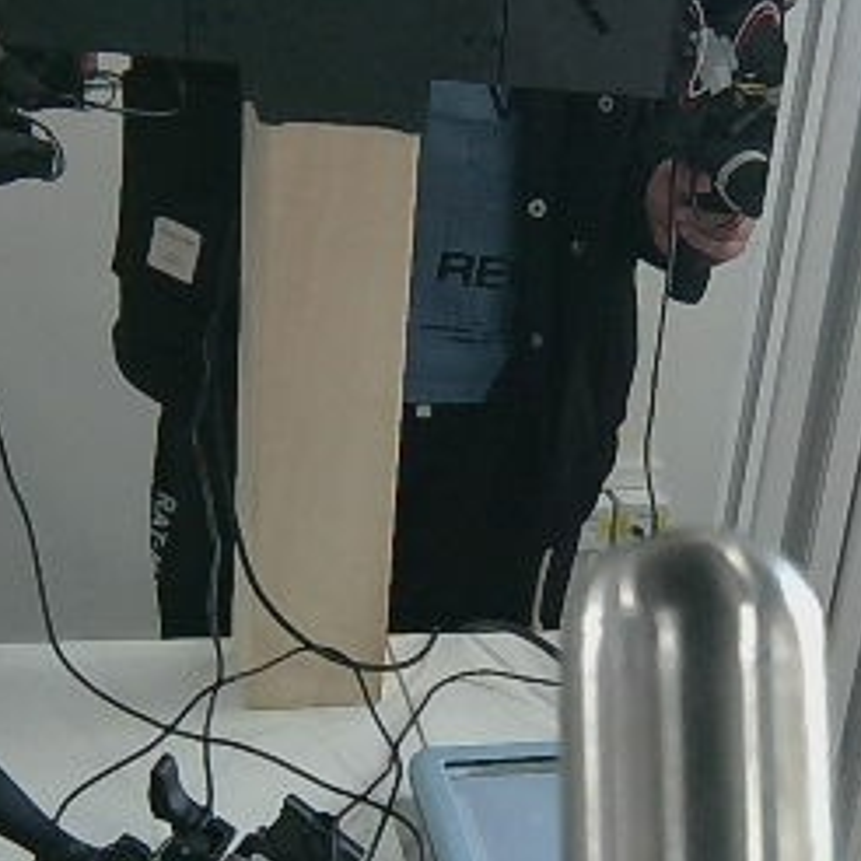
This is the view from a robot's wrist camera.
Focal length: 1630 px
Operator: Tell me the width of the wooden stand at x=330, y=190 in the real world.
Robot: 0.100 m
